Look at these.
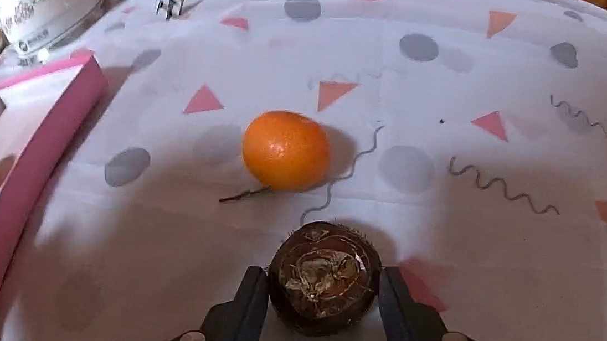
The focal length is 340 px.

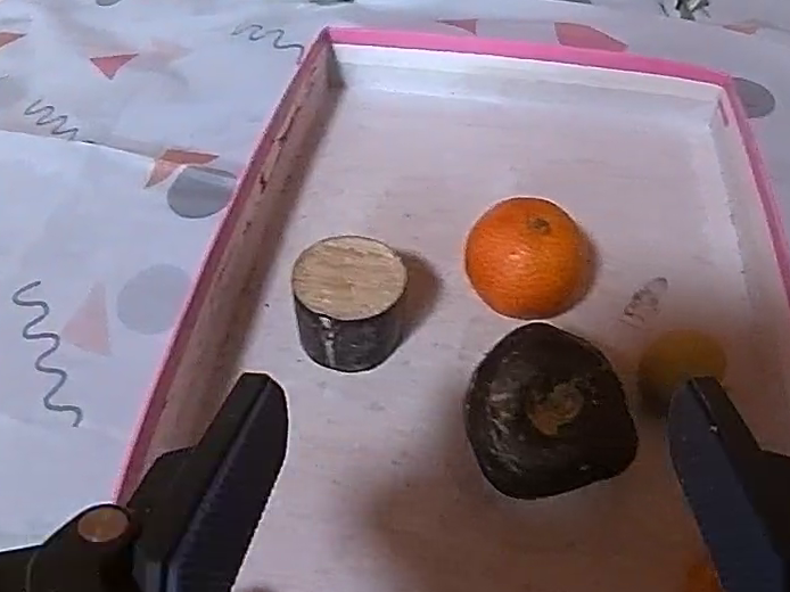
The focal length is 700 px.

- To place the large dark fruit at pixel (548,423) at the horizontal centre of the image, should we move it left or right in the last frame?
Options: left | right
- left
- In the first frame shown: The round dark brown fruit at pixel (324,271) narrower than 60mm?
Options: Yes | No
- Yes
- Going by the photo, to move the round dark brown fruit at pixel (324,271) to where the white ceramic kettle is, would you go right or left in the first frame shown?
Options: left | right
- left
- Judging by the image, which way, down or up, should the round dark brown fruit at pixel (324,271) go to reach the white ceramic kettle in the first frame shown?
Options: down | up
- up
